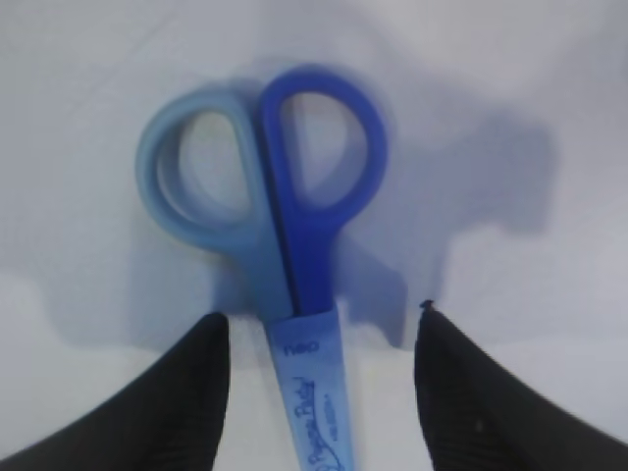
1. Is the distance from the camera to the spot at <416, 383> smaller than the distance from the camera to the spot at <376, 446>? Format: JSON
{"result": true}
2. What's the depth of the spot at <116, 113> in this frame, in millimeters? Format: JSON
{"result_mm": 102}
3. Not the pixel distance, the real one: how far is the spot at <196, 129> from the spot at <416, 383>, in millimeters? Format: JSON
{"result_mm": 79}
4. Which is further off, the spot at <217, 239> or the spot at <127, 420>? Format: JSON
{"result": "spot at <217, 239>"}
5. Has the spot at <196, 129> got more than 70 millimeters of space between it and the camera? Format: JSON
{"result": true}
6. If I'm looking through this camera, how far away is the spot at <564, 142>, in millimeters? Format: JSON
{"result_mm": 113}
